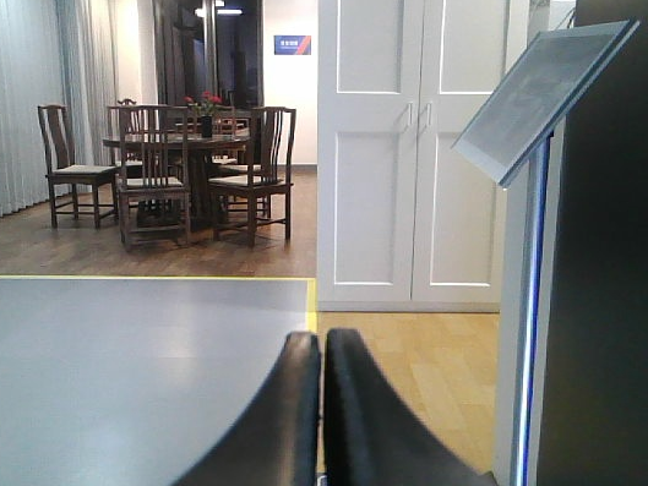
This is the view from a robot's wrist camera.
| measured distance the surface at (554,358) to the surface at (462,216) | 1.83 m. |
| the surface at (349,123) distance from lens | 2.87 m. |
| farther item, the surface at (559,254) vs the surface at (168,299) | The surface at (168,299). |
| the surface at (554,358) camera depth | 1.20 m. |
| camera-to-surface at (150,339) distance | 2.68 m. |
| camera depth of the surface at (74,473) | 1.78 m. |
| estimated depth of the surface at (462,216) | 2.98 m. |
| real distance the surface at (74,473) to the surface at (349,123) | 1.85 m. |
